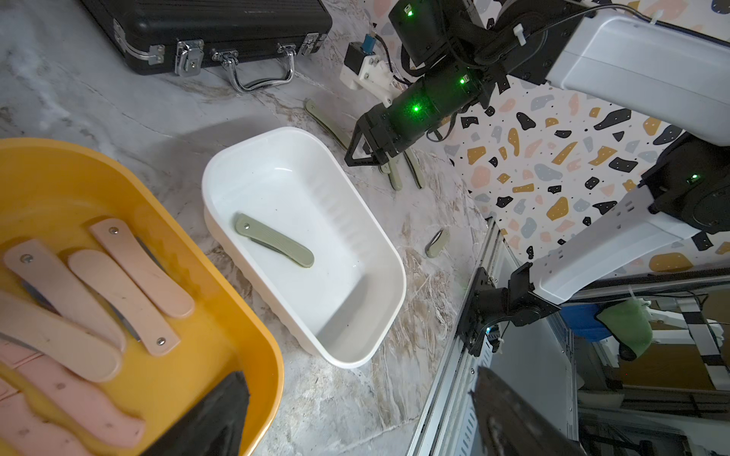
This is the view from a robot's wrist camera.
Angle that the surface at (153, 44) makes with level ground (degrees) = 86
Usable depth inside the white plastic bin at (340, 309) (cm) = 6.1
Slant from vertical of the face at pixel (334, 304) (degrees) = 88
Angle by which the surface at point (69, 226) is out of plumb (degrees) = 88
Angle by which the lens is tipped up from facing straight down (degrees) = 46
